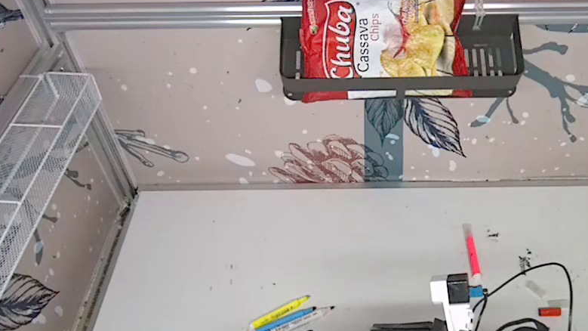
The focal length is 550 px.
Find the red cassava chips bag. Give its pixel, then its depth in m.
(347, 33), 0.891 m
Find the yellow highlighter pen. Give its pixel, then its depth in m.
(286, 307), 1.022 m
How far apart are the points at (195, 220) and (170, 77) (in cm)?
30.2
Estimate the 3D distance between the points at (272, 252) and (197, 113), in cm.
32.1
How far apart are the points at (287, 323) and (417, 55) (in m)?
0.514
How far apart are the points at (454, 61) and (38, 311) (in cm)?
83.4
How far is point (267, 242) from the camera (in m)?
1.139
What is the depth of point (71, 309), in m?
1.077
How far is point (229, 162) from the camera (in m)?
1.232
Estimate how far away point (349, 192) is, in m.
1.269
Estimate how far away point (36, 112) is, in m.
0.901
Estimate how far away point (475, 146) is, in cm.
121.4
